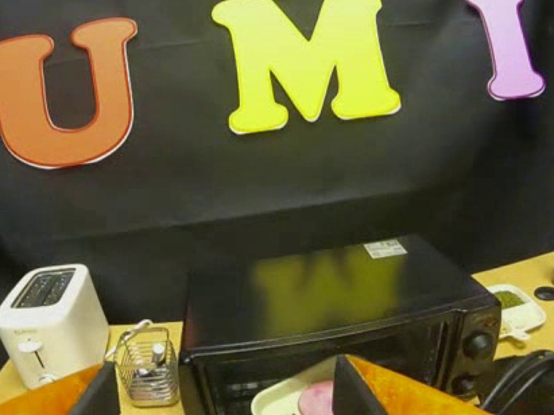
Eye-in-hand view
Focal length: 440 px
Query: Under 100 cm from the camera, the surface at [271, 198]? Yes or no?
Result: yes
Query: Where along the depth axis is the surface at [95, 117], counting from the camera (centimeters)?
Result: Depth: 67.6 cm.
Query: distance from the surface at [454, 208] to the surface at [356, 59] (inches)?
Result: Close to 14.9 in.
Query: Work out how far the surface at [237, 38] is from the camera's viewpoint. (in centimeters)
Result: I'd say 68.5 cm.
